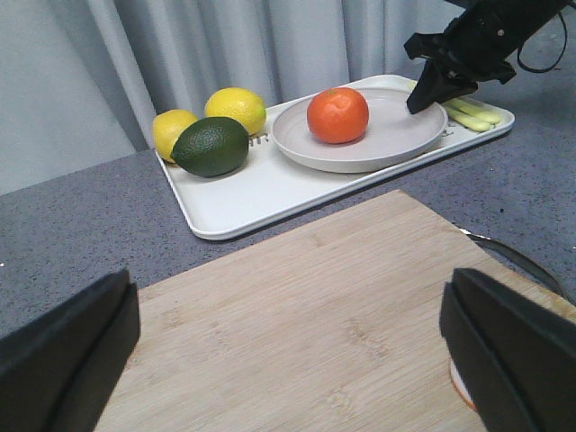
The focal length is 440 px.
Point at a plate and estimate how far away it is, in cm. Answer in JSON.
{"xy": [399, 135], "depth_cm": 52.2}
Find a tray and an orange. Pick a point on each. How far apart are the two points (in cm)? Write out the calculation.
Tray: pixel (273, 188), depth ≈ 46.2 cm
Orange: pixel (337, 114), depth ≈ 48.3 cm
Difference across the image ≈ 10.7 cm
Depth difference = 48.3 − 46.2 = 2.1 cm
Total distance = √(difference across the image² + depth difference²) = √(10.7² + 2.1²) = 10.9 cm
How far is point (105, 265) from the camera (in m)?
0.396
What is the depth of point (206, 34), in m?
0.644
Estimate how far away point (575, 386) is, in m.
0.062
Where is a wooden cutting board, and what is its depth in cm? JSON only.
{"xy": [307, 330], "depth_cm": 27.6}
